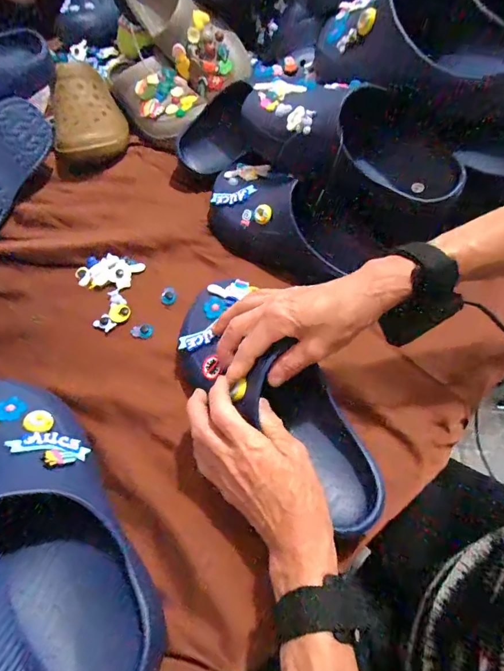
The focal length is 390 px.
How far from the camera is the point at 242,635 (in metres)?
0.324

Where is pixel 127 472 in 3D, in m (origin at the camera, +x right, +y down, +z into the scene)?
(-0.123, 0.134, 0.388)

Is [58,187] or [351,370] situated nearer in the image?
[351,370]

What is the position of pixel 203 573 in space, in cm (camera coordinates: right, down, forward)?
(-4.2, 20.9, 35.1)

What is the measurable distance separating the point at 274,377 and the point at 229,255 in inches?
9.48

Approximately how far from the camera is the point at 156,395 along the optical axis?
431mm

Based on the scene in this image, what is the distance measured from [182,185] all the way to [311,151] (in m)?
0.234

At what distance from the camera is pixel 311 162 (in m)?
0.454

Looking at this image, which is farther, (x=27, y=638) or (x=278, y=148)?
(x=278, y=148)

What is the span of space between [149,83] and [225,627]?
730mm

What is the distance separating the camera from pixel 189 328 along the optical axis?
1.359ft

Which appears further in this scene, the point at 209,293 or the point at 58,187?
the point at 58,187

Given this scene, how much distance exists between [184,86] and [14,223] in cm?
34.8

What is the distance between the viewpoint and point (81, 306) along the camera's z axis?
489 mm

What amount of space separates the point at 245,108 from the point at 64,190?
1.041ft

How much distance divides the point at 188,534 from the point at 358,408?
0.208 metres

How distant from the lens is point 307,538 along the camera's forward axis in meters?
0.288

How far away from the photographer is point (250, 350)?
0.328 m

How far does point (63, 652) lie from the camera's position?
28.9 centimetres

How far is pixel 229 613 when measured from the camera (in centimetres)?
33.4

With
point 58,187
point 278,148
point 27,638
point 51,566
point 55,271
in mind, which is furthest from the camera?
point 58,187

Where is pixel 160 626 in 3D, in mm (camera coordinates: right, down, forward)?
(-73, 232, 321)

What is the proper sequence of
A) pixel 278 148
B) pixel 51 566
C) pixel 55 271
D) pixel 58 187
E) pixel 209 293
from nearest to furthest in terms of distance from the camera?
pixel 51 566 → pixel 209 293 → pixel 278 148 → pixel 55 271 → pixel 58 187
